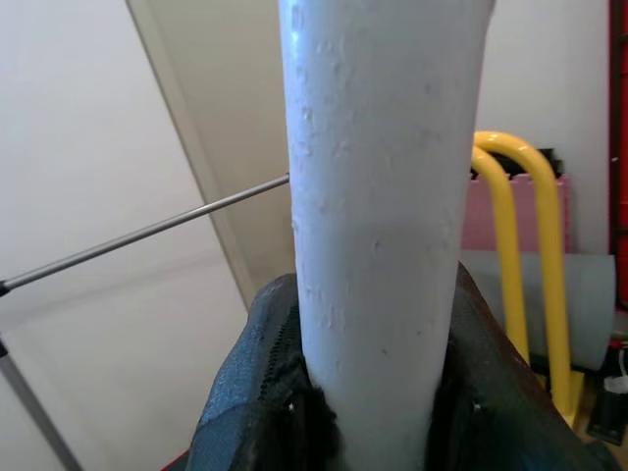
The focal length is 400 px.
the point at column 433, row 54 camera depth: 5.1 cm
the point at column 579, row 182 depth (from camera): 93.3 cm
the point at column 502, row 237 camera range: 78.3 cm
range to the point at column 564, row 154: 93.4 cm
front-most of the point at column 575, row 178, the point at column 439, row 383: the point at column 439, row 383
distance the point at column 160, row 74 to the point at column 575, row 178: 98.3 cm
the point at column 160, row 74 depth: 84.8 cm
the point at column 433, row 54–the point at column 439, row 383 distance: 4.9 cm
